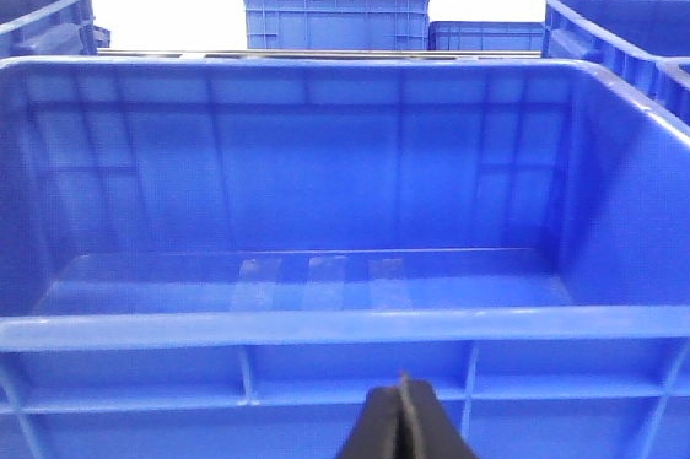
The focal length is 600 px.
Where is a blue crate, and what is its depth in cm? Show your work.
Pixel: (279, 21)
Opposite edges: (247, 22), (427, 24)
Span in pixels = sqrt((427 - 247)^2 + (24 - 22)^2) = 180 px
Actual span: about 42.1 cm
Depth = focal length * actual span / span in pixels = 600 * 42.1 / 180 = 140.3 cm
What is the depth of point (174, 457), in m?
0.204
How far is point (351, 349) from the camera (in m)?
0.183
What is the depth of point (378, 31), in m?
1.438
